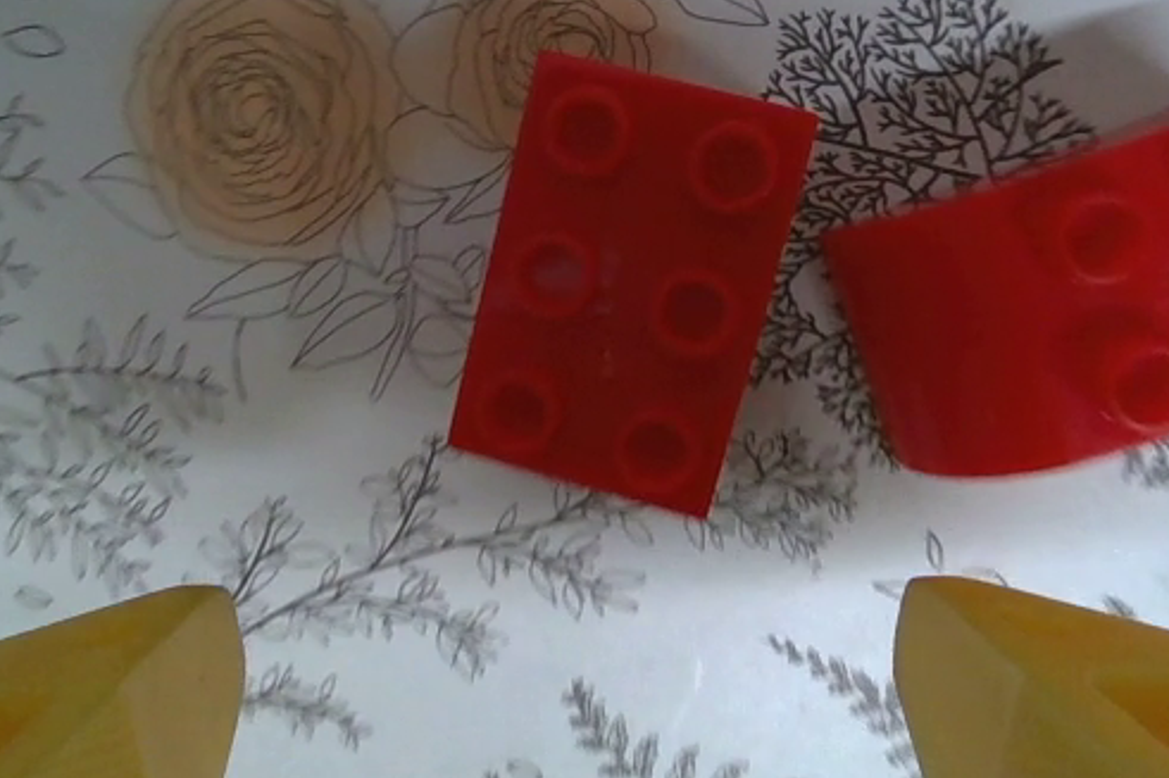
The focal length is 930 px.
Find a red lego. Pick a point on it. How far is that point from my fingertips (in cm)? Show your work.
Where the fingertips would meet: at (568, 623), depth ≈ 9.4 cm
Red lego: at (651, 193), depth ≈ 10.2 cm
Ahead = object depth - fingertip depth = 10.2 - 9.4 = 0.8 cm
Right of the fingertips ≈ 0.9 cm
Down from the fingertips ≈ -4.4 cm
Straight-line distance = √(ahead² + right² + down²) = √(0.8² + 0.9² + (-4.4)²) = 4.6 cm
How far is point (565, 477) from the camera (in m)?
0.108
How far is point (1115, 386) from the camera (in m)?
0.098
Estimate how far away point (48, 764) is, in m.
0.061
